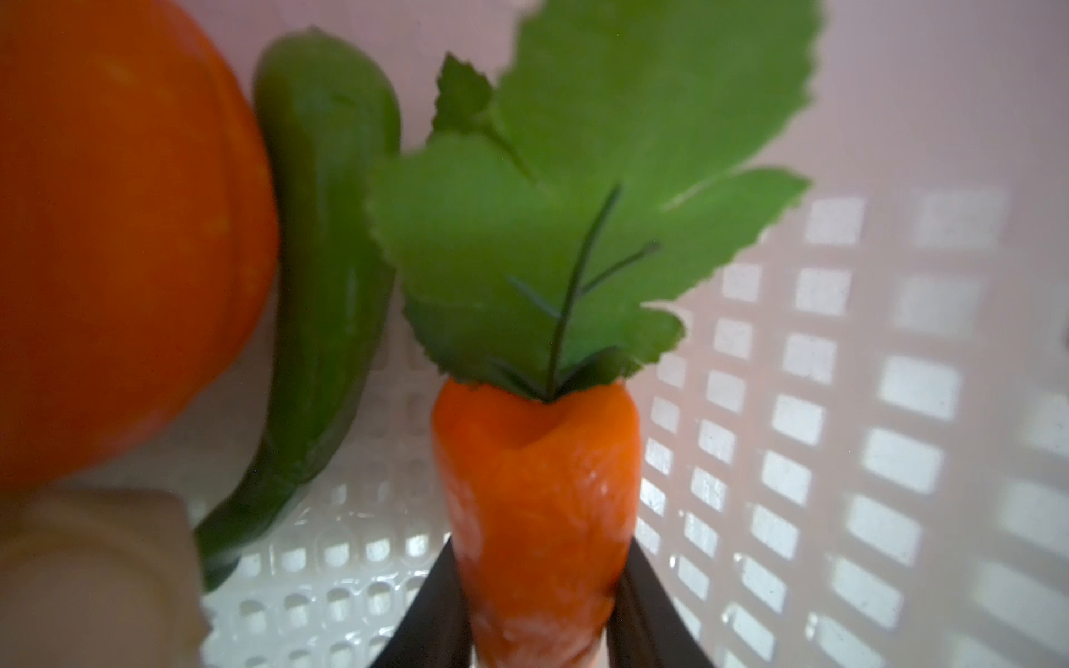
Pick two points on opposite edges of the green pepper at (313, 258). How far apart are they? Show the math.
Real size ≈ 8.9 cm
Endpoints: (279, 518), (342, 40)
Size in the image = √((342 - 279)² + (518 - 40)²) = 482 px
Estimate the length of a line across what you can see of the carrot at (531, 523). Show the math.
Real size ≈ 3.2 cm
Endpoints: (451, 523), (634, 523)
Size in the image = 634 - 451 = 183 px
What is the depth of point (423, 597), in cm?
6.9
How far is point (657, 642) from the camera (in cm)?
5.8
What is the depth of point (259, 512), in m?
0.079
